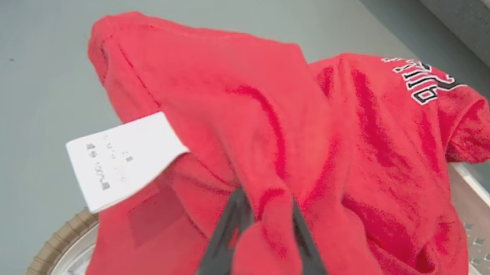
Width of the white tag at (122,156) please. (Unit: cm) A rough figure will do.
Roughly 3 cm.
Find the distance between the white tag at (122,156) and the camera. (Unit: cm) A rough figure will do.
Estimated at 12 cm.
